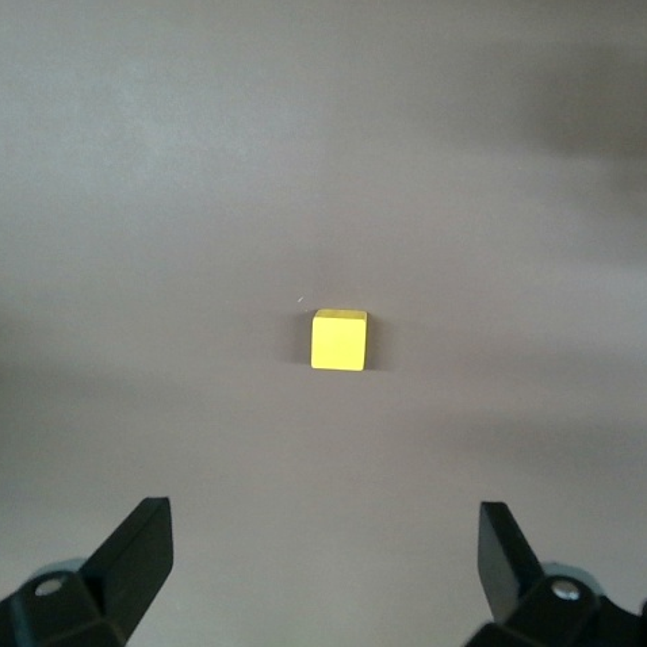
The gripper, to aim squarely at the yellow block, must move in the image up.
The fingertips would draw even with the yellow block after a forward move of 32.6 cm.
